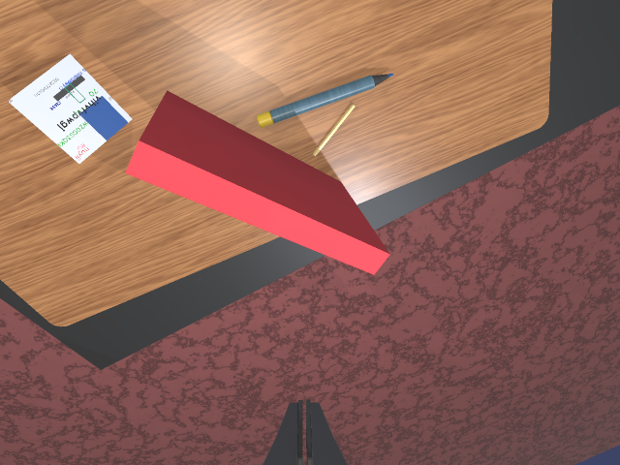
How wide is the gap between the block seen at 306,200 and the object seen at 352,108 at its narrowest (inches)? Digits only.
0.5
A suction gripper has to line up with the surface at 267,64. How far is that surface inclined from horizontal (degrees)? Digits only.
0
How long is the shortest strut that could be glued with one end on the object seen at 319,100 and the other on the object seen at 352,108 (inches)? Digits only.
0.4
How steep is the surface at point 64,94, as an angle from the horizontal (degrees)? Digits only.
25
